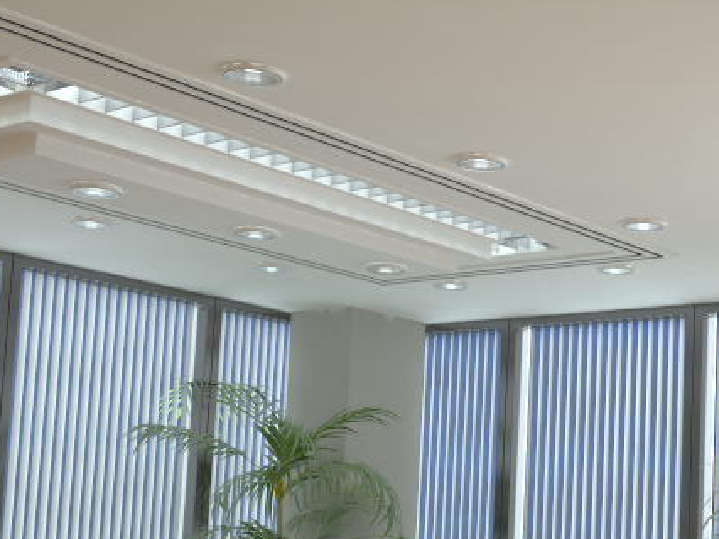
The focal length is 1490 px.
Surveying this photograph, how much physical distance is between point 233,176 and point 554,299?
3.59m

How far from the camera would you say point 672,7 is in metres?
4.55

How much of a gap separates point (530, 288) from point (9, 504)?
345 centimetres

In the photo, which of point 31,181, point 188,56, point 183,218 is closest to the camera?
point 188,56

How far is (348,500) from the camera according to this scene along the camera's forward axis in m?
9.63

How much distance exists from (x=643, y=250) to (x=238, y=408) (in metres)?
3.16

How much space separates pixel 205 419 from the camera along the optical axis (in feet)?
33.6

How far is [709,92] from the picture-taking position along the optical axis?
17.4ft

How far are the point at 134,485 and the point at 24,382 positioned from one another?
1.07 metres

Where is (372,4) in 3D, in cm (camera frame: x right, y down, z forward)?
(5, -82, 473)

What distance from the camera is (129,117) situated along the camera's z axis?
6.24 metres

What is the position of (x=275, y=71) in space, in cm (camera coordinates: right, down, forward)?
(-29, -70, 541)

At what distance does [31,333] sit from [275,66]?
4.51 meters

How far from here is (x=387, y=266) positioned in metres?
7.86

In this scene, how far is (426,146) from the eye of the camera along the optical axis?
6.28 m

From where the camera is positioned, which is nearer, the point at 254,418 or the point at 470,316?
the point at 254,418

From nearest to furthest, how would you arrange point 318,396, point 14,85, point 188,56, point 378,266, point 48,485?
point 188,56 → point 14,85 → point 378,266 → point 48,485 → point 318,396

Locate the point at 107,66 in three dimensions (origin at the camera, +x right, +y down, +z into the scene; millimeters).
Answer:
(-891, -717, 5516)

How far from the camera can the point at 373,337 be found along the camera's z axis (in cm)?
1061

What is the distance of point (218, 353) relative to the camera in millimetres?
10400

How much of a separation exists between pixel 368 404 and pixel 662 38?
601cm

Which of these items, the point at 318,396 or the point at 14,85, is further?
the point at 318,396

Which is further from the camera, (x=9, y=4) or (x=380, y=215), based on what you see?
(x=380, y=215)
